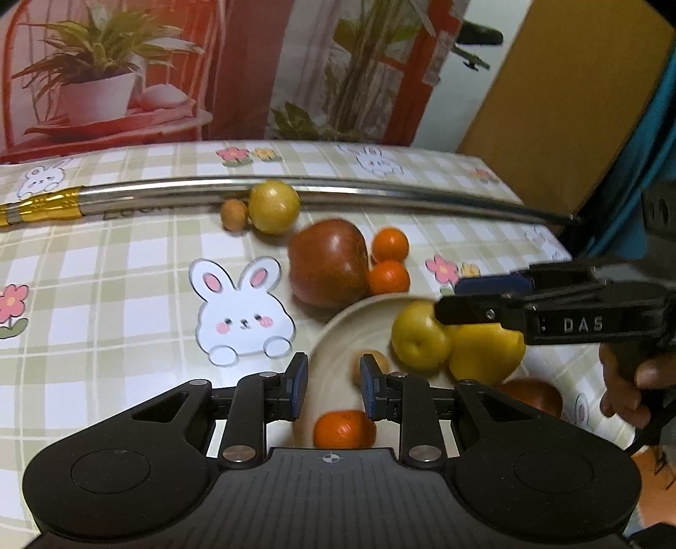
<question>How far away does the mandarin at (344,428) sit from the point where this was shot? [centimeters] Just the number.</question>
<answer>15.4</answer>
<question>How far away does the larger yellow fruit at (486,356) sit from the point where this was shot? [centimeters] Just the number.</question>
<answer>19.2</answer>
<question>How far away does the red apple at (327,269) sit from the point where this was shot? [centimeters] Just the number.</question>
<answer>20.7</answer>
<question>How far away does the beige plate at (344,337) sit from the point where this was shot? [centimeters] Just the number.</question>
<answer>21.5</answer>
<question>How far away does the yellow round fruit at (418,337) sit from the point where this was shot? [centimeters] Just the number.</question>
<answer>20.2</answer>
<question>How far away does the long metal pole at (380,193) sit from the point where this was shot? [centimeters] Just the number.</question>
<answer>33.7</answer>
